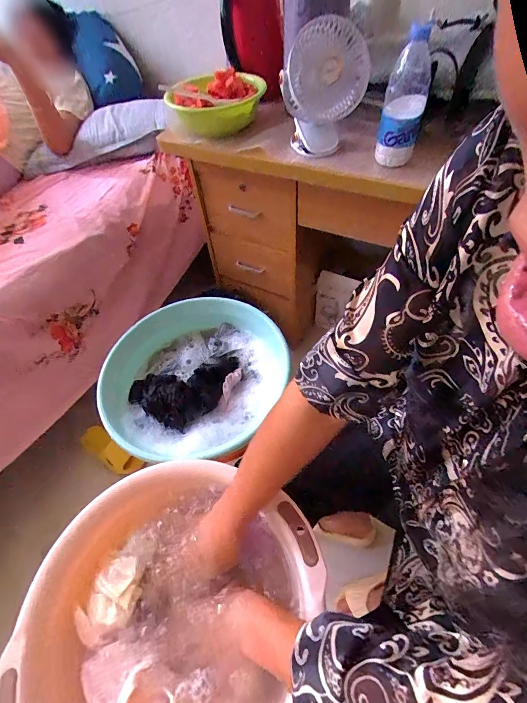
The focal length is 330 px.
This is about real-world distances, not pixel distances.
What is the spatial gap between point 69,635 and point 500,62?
117.1cm

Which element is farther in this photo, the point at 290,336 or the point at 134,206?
the point at 290,336

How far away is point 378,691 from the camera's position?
24.7cm

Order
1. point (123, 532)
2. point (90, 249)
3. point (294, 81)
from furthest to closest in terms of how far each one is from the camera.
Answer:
1. point (90, 249)
2. point (294, 81)
3. point (123, 532)

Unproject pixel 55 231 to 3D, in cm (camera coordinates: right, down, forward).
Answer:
(-58.9, -34.0, 95.5)

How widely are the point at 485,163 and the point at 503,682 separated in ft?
1.026

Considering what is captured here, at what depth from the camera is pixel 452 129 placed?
698 millimetres

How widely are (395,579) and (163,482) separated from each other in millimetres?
369

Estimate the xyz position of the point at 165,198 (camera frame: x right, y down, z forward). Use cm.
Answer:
(-33.9, -52.9, 116.3)

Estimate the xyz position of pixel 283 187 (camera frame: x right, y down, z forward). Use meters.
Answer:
(0.053, -0.432, 0.883)

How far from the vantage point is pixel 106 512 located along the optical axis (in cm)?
49.0

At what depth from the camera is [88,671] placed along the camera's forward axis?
408mm

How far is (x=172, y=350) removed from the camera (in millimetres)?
731

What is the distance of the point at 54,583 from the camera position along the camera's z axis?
44.3 centimetres

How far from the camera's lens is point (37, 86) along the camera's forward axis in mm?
1086

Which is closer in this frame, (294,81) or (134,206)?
(294,81)

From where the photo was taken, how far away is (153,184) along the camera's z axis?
1.105 meters

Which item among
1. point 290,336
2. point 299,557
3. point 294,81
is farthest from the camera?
point 290,336

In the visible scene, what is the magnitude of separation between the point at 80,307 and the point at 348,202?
0.775 m

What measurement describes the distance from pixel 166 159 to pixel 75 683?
54.82 inches

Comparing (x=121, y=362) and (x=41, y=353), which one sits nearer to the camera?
(x=121, y=362)

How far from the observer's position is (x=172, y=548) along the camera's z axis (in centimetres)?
47.8

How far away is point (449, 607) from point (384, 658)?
0.687 feet
